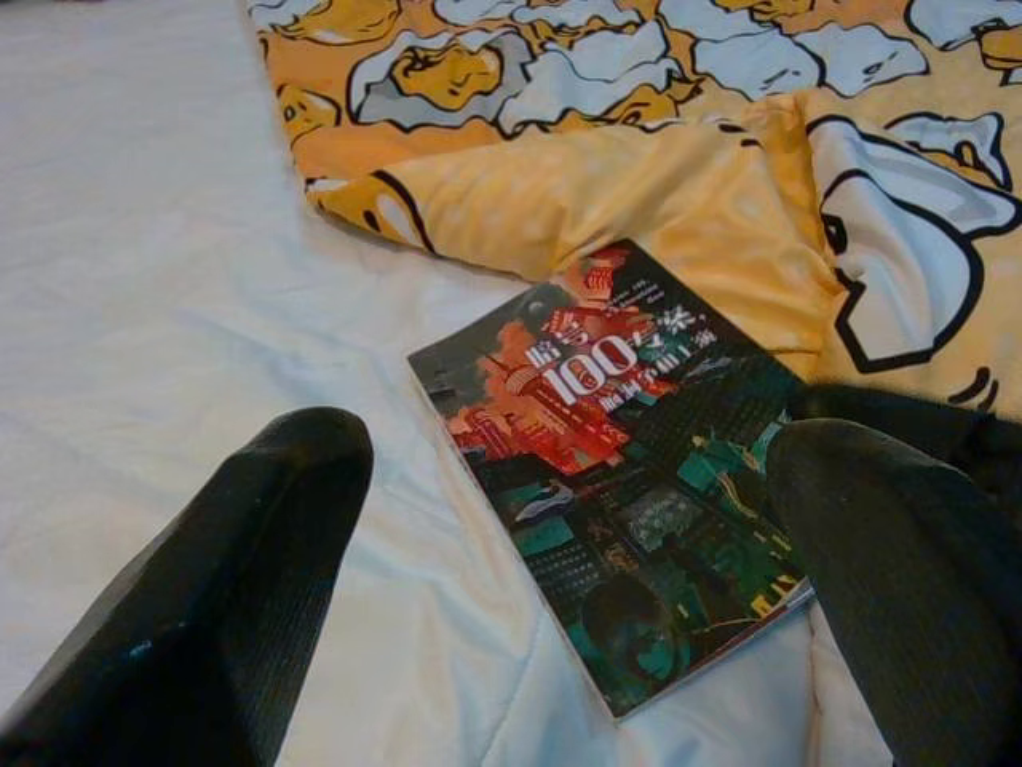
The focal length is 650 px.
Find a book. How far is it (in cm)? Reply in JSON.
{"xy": [612, 414], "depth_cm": 31.1}
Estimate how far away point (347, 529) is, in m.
0.094
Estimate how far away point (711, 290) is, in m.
0.347
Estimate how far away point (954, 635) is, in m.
0.062
